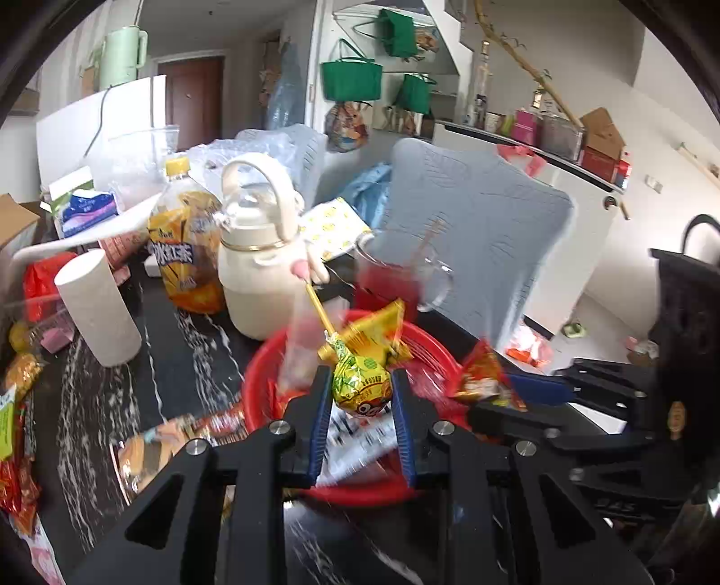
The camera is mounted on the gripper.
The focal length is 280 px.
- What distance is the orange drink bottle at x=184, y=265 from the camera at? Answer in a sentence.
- Along the camera's viewing axis, the orange drink bottle at x=184, y=265 is 27 cm out.
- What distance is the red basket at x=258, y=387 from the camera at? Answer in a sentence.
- Along the camera's viewing axis, the red basket at x=258, y=387 is 20 cm out.
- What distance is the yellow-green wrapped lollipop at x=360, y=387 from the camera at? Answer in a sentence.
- Along the camera's viewing axis, the yellow-green wrapped lollipop at x=360, y=387 is 11 cm out.
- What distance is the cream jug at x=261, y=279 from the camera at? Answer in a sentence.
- Along the camera's viewing axis, the cream jug at x=261, y=279 is 24 cm out.
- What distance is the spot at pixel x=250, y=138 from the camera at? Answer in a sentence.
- Along the camera's viewing axis, the spot at pixel x=250, y=138 is 66 cm out.
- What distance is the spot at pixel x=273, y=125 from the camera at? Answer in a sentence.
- Along the camera's viewing axis, the spot at pixel x=273, y=125 is 168 cm out.
